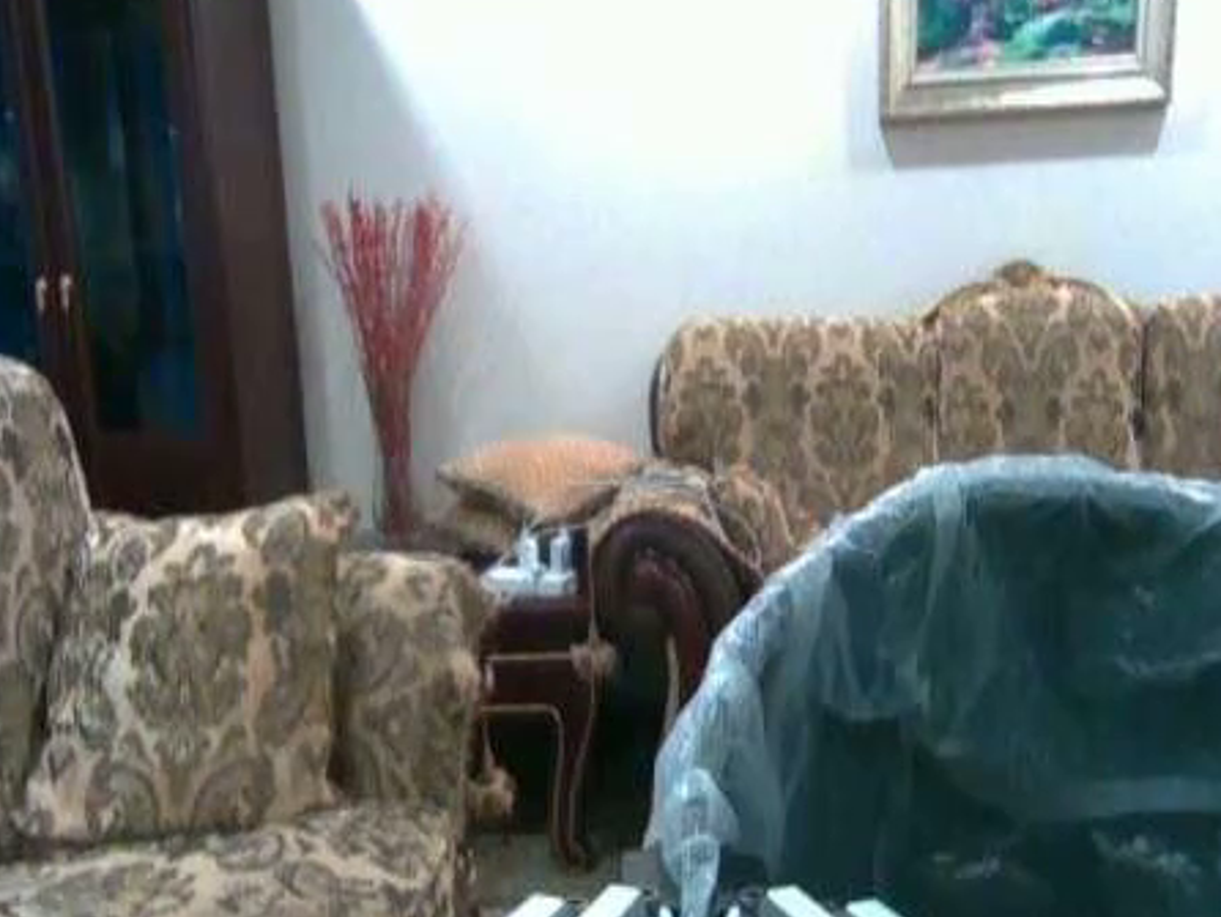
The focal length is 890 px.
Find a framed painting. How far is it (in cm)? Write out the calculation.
Pixel: (1011, 12)
Endpoints: (885, 19), (1173, 19)
Span in the image = 1173 − 885 = 288 px
Physical span ≈ 79.0 cm
Distance from the camera = focal length × physical span / span in the image = 890 × 79.0 / 288 = 244.1 cm
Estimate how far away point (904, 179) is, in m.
2.603
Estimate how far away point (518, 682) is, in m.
2.038
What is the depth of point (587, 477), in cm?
235.4
